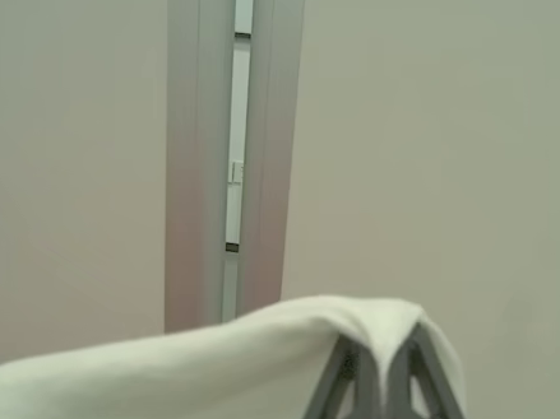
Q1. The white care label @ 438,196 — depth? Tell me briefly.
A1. This photo doesn't show any white care label.

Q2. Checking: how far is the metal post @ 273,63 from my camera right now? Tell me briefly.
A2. That's 15.0 inches.

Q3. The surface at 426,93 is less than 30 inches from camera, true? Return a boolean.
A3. true

